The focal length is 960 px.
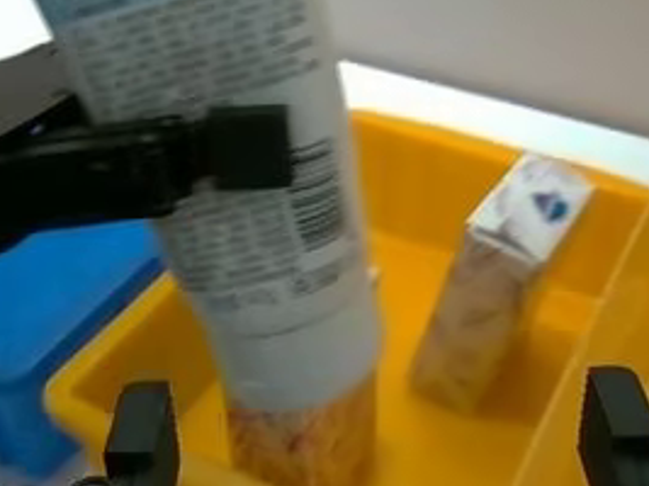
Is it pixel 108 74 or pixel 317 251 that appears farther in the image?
pixel 317 251

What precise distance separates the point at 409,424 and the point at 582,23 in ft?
0.95

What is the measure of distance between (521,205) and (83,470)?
0.22 m

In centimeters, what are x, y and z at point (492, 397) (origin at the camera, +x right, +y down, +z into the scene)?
(7.6, 7.0, 43.1)

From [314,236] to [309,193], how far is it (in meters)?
0.01

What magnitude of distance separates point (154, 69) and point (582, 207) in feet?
0.72

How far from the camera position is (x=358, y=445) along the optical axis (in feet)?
1.26

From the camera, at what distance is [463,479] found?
0.40 metres

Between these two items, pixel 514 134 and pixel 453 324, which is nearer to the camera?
pixel 453 324

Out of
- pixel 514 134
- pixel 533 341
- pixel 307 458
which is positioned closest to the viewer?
pixel 307 458

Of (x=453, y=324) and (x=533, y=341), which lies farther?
(x=533, y=341)

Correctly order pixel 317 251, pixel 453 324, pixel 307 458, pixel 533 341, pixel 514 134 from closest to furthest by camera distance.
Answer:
pixel 317 251 → pixel 307 458 → pixel 453 324 → pixel 533 341 → pixel 514 134

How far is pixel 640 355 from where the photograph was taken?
0.42 meters

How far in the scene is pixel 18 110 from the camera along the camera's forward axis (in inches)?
8.50

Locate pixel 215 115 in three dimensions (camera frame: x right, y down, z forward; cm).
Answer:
(-2.4, -2.8, 21.3)

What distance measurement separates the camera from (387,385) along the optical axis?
43.7cm

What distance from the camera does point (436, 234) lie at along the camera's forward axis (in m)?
0.51

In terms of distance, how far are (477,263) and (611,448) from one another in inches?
8.20

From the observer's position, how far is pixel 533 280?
359 mm

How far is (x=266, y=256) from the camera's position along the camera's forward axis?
243mm

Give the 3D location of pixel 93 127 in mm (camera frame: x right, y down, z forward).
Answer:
(-51, -25, 213)

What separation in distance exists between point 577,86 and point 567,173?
0.23 meters

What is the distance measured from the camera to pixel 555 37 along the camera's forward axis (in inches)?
23.33
